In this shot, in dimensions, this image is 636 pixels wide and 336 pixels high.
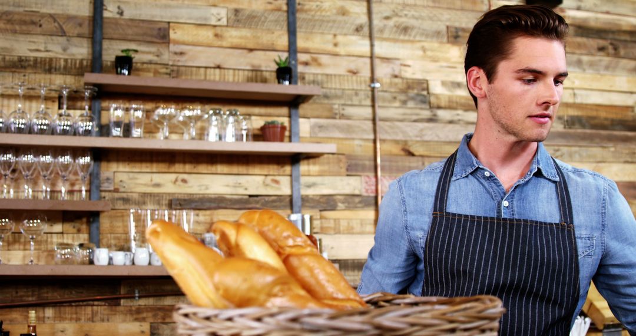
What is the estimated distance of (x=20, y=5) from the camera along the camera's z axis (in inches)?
127

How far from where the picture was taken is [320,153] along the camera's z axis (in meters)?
3.25

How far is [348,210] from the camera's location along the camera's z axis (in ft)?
11.5

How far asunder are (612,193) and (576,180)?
8 cm

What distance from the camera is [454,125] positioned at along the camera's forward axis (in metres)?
3.74

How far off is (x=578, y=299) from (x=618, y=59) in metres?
3.05

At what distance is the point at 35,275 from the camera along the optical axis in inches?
114

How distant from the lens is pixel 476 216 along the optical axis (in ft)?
4.81

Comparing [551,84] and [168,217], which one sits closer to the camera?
[551,84]

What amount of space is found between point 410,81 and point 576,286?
2398 millimetres

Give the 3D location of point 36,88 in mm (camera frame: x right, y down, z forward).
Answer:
(-1246, -353, 3088)

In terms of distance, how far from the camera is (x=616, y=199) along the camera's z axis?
1.48 meters

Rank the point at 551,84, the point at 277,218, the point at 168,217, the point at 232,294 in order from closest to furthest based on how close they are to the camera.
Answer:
1. the point at 232,294
2. the point at 277,218
3. the point at 551,84
4. the point at 168,217

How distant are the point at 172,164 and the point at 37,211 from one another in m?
0.62

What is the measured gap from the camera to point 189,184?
3.29m

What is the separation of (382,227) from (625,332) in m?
2.54

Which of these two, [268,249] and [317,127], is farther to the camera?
[317,127]

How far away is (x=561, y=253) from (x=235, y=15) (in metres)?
2.45

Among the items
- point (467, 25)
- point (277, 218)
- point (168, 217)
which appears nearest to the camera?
point (277, 218)

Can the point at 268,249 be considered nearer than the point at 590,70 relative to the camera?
Yes

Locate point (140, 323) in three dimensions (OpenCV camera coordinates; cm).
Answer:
(-80, 70, 317)

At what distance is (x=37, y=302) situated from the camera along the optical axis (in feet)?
9.88

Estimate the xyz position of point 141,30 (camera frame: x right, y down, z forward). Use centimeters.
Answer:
(-85, -65, 334)
